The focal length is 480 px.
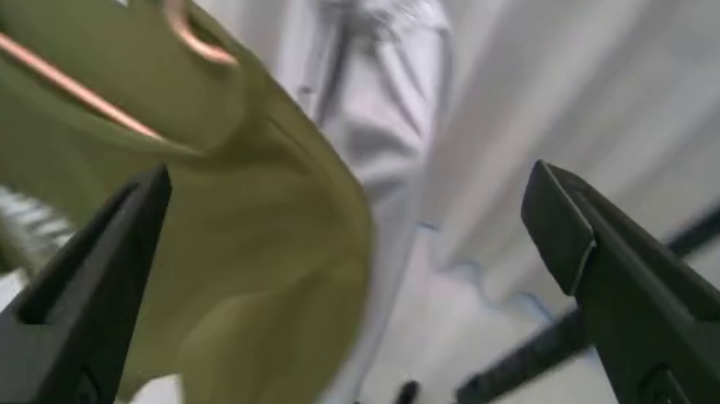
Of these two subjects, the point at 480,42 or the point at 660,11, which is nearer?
the point at 660,11

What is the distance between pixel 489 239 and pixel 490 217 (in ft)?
0.284

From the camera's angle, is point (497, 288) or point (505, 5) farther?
point (497, 288)

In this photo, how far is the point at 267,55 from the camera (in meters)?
1.407

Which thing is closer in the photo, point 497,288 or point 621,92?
point 621,92

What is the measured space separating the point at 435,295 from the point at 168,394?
72.7 cm

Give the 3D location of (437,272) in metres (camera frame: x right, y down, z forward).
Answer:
(0.217, 0.198, 1.397)

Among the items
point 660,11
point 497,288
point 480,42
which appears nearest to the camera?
point 660,11

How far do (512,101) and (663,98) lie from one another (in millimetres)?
266

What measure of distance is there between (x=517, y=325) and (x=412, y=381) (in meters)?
0.391

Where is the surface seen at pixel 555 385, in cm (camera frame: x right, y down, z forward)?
(50.4, 47.6, 130.1)

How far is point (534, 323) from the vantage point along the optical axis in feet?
4.545

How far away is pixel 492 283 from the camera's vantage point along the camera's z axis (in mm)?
1340

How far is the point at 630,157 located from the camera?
975 millimetres

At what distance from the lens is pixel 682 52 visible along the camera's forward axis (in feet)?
2.735

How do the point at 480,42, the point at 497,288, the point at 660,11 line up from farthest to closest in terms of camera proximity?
1. the point at 497,288
2. the point at 480,42
3. the point at 660,11

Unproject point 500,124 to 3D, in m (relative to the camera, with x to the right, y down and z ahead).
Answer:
(0.312, -0.175, 1.098)

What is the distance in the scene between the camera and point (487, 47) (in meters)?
1.009

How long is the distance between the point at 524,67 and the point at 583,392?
2.870ft

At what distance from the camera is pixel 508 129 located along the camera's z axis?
3.526 ft

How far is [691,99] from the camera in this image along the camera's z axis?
870mm

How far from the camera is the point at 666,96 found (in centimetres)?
88.4

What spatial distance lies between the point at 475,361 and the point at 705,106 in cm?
75.2
